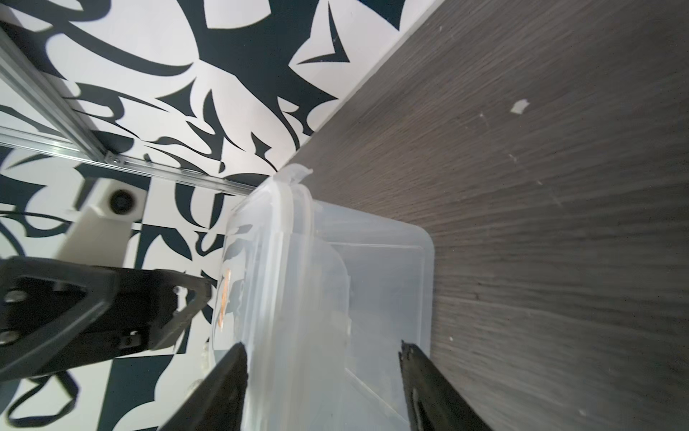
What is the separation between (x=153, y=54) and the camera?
1.072 feet

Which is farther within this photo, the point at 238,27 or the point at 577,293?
the point at 238,27

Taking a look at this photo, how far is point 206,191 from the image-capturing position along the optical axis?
0.771m

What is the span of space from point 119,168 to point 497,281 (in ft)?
2.841

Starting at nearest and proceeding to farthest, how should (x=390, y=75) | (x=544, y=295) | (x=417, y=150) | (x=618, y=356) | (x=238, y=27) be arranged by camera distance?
1. (x=618, y=356)
2. (x=544, y=295)
3. (x=417, y=150)
4. (x=390, y=75)
5. (x=238, y=27)

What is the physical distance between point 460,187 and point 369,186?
9.9 cm

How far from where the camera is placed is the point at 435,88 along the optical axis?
182mm

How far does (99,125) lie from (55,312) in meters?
0.544

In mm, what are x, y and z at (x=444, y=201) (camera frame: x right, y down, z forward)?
(74, -10, 159)

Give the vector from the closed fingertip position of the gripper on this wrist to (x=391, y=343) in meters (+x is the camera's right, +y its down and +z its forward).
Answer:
(0.043, 0.035, 0.081)

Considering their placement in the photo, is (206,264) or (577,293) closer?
(577,293)

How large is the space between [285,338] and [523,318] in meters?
0.107

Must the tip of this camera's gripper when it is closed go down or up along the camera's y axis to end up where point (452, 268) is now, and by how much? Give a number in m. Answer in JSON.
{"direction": "up", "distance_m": 0.022}

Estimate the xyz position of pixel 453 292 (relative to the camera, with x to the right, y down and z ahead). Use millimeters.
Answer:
(72, 41, 142)

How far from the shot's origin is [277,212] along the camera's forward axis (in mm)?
103

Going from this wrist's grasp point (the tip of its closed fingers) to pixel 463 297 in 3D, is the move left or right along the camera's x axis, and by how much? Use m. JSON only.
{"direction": "right", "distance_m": 0.074}

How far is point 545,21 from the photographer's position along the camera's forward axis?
124mm

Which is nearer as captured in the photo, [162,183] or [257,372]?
[257,372]

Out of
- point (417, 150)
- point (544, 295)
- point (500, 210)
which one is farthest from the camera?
point (417, 150)

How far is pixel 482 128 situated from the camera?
144 mm

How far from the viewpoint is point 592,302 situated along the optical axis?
0.303ft

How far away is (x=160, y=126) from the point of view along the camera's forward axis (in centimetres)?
50.0

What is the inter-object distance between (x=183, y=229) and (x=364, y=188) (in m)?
0.686

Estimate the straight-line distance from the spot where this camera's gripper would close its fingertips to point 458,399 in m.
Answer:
0.045

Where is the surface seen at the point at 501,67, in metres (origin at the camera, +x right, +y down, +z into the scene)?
(0.099, -0.081, 0.140)

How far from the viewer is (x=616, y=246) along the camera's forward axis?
0.293 ft

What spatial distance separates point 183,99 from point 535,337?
0.521 meters
